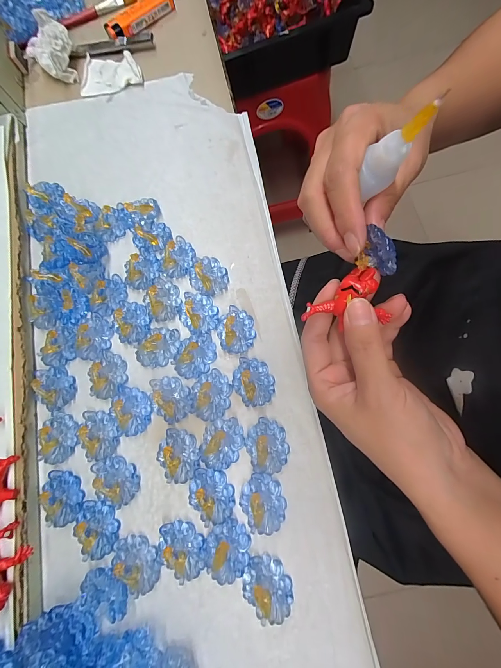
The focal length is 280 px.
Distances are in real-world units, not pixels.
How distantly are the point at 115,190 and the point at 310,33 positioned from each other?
506 millimetres

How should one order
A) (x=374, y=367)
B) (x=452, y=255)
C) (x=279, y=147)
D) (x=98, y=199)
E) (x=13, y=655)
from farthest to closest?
(x=279, y=147)
(x=452, y=255)
(x=98, y=199)
(x=13, y=655)
(x=374, y=367)

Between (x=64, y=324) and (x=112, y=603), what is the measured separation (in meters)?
0.206

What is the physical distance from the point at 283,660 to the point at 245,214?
1.066ft

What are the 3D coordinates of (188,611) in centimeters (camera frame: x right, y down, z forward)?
(-4.2, 18.7, 19.1)

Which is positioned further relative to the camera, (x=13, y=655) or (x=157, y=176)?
(x=157, y=176)

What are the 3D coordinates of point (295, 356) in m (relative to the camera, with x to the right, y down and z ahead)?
(0.036, 0.018, 0.226)

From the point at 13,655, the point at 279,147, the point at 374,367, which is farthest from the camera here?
the point at 279,147

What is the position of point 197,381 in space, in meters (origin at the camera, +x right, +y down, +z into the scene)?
(-0.042, 0.038, 0.224)

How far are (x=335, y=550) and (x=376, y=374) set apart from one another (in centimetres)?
13.3

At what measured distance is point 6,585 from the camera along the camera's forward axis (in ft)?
0.599

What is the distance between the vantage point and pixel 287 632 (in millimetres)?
184

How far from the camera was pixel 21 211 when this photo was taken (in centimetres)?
26.2

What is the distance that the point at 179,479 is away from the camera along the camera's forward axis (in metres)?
0.205

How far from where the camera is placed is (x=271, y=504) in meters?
0.200

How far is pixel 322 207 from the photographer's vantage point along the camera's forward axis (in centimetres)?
16.1

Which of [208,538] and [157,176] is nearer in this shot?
[208,538]

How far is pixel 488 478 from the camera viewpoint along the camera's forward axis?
163 mm

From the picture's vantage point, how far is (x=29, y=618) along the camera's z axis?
0.609ft

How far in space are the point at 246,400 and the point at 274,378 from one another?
2.7 centimetres

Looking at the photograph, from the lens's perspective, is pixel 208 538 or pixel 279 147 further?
pixel 279 147

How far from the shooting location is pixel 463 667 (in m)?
0.818

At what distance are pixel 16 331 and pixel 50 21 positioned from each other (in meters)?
0.338
